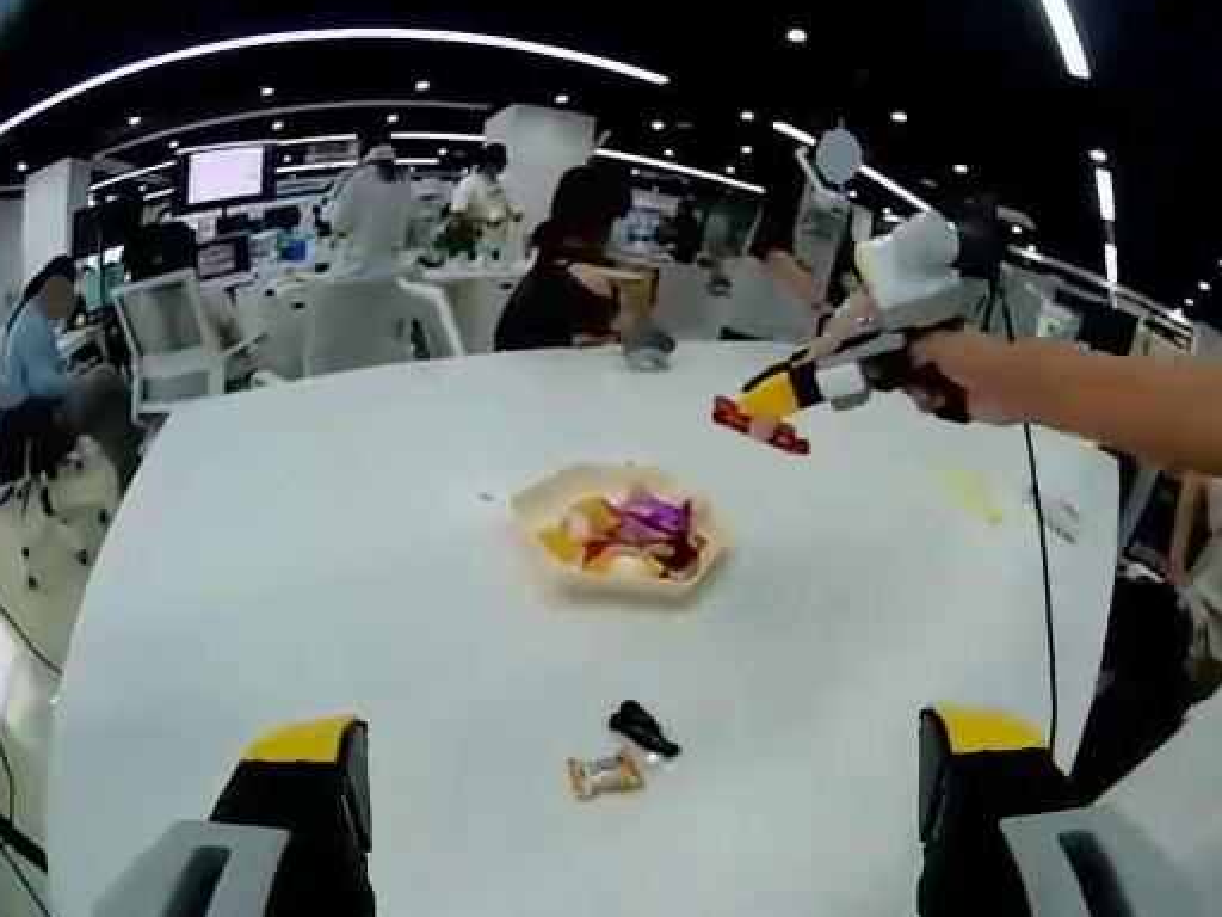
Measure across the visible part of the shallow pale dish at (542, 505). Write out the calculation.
Physical size ≈ 20.9 cm
Edges: (517, 519), (730, 539)
Apparent size = √((730 - 517)² + (539 - 519)²) = 214 px
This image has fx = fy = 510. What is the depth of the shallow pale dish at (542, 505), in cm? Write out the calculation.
Depth = focal length × physical size / apparent size = 510 × 20.9 / 214 = 49.8 cm
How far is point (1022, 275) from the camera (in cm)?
408.1
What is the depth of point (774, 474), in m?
0.671
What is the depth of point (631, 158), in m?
4.997
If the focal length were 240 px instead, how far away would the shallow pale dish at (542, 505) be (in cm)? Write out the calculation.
Depth = focal length × physical size / apparent size = 240 × 20.9 / 214 = 23.4 cm
